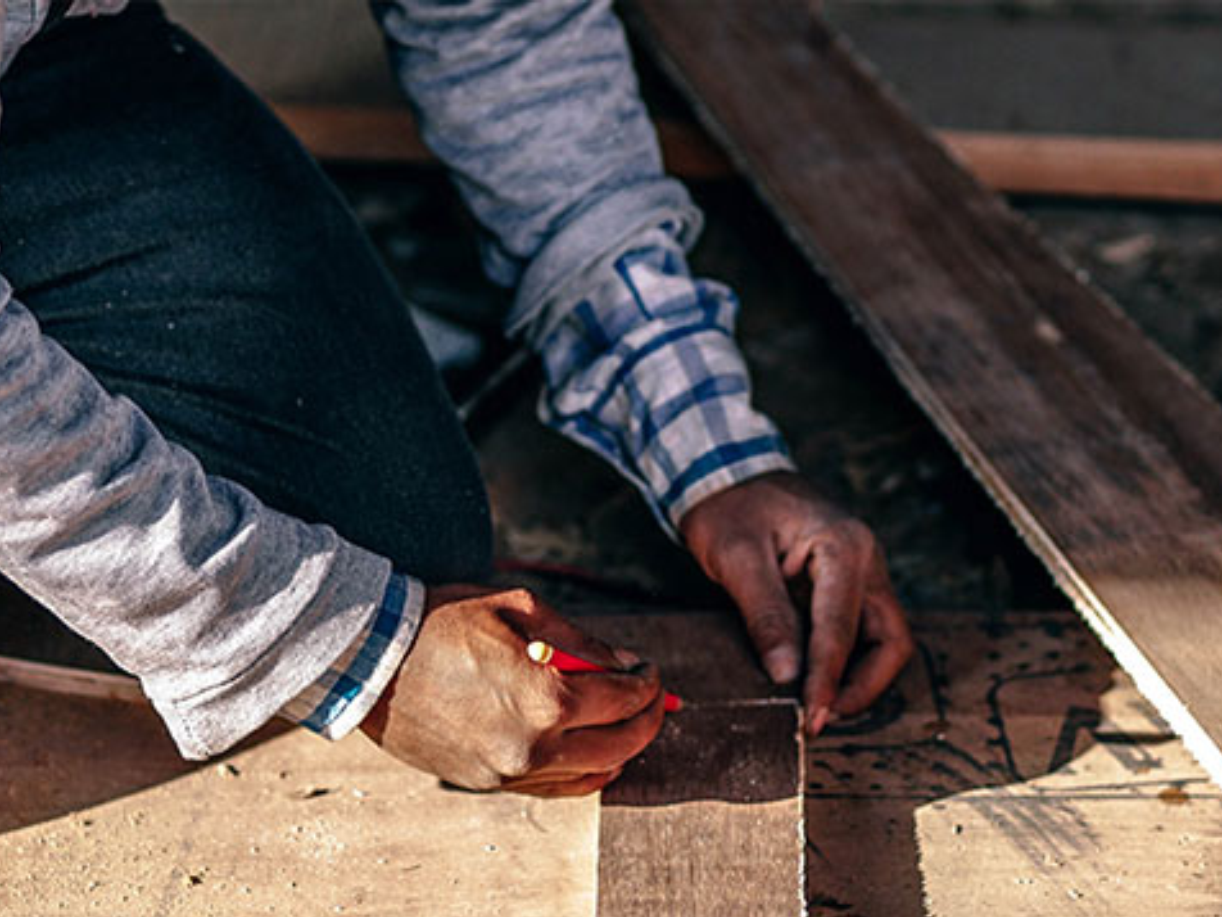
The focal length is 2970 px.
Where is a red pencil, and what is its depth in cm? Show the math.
Pixel: (581, 666)
Edges: (530, 646), (681, 705)
Apparent size = sqrt((681 - 530)^2 + (705 - 646)^2) = 162 px
Real size: about 9.5 cm
Depth = focal length * real size / apparent size = 2970 * 9.5 / 162 = 174.2 cm
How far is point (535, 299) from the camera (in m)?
2.077
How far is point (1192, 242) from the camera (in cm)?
261.3
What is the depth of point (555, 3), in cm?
200.8
